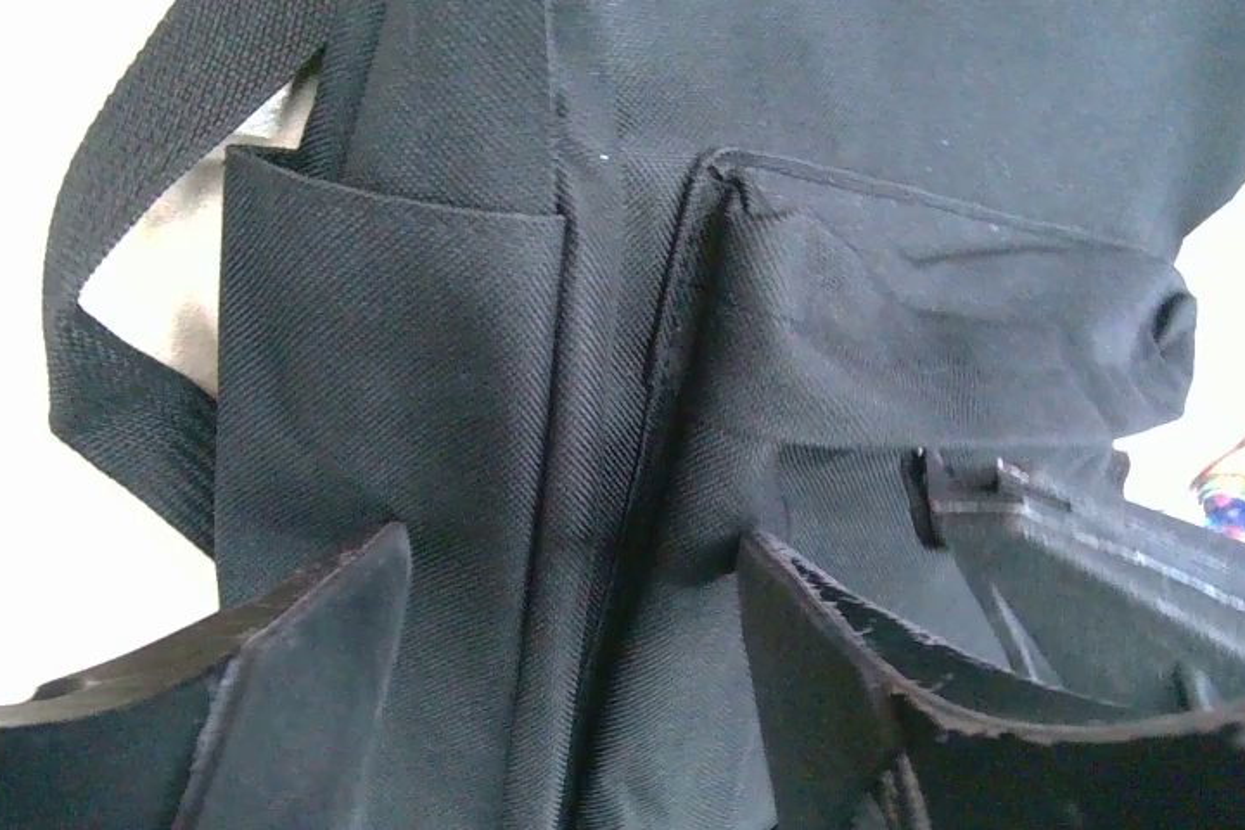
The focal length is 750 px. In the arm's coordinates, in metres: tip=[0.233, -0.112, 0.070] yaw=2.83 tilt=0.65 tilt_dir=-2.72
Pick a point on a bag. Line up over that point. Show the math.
Bag: pixel (673, 255)
Where the gripper would land: (572, 541)
Error right in the image ≈ 0.027 m
Error up in the image ≈ 0.053 m
Image right, in the arm's axes = (cos(yaw), sin(yaw)) = (cos(2.83), sin(2.83)) = (-0.952, 0.307)
Image up, in the arm's axes = (-sin(yaw), cos(yaw)) = (-0.307, -0.952)
Move = error right × image right + error up × image up = 0.027 × (-0.952, 0.307) + 0.053 × (-0.307, -0.952) = (-0.042, -0.042) m
Goal = tip + move = (0.233, -0.112) + (-0.042, -0.042) = (0.191, -0.154) m
Length of the move = √((-0.042)² + (-0.042)²) = 0.059 m
Lined up before the move (within 0.02 m)? 0.059 ≥ 0.02, so no
